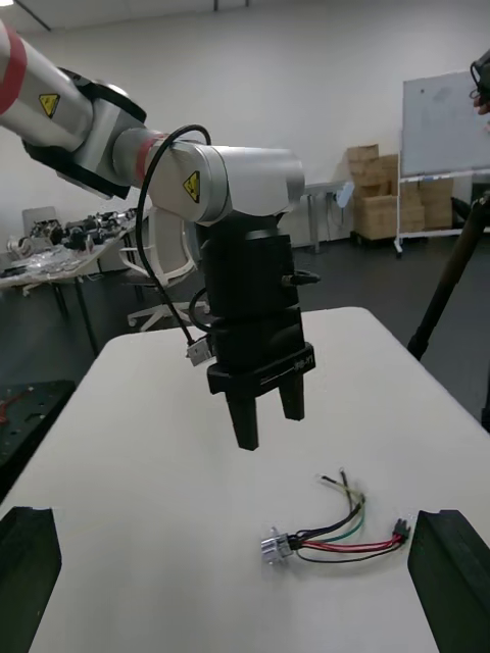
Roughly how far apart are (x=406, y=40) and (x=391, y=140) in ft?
3.28

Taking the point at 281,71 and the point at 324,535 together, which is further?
the point at 281,71

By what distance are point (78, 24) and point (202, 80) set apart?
4.810ft

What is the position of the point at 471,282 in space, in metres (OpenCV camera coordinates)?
(2.033, -0.399, 3.494)

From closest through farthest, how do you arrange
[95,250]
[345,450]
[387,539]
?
[387,539]
[345,450]
[95,250]

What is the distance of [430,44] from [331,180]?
1708 mm

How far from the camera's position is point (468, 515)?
1.515 ft

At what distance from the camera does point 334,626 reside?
36.4 cm

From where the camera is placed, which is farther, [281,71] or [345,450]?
[281,71]

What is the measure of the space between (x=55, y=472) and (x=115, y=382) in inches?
11.45

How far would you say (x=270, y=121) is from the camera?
459.5 centimetres

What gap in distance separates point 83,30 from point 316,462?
17.870ft

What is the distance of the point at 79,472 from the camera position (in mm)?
623

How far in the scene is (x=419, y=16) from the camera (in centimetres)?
423.4

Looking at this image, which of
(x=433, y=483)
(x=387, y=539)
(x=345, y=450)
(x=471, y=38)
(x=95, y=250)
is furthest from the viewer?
(x=471, y=38)

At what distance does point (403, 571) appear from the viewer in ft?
1.33

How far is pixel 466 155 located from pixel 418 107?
705mm

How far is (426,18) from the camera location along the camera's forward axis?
13.907 ft

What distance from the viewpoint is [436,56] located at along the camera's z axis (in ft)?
14.29

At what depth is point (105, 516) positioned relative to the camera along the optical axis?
52.9 centimetres

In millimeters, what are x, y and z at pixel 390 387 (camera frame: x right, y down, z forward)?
(280, 111, 743)

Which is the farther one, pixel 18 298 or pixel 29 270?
pixel 18 298

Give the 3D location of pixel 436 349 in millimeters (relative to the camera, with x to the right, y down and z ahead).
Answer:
(1241, 138, 2515)
